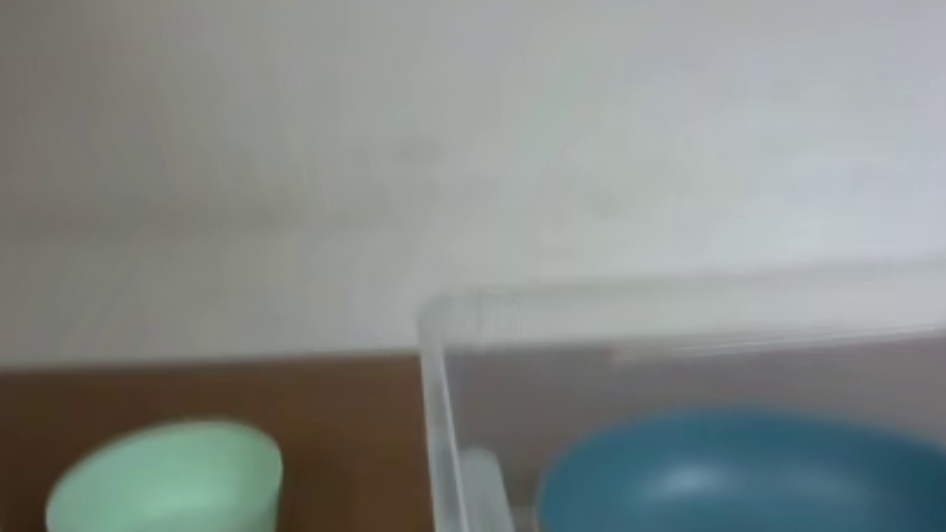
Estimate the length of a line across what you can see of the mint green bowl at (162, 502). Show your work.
Physical span: about 11.8 cm
Edges: (62, 480), (275, 523)
Span in pixels = sqrt((275 - 62)^2 + (523 - 480)^2) = 217 px
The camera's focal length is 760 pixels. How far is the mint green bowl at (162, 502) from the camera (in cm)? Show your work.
Distance = focal length * physical span / span in pixels = 760 * 11.8 / 217 = 41.3 cm
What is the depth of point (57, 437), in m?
0.549
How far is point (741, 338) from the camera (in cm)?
39.5
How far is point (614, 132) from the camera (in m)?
0.585
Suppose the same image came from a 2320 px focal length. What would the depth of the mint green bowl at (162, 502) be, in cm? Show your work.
Distance = focal length * physical span / span in pixels = 2320 * 11.8 / 217 = 126.2 cm
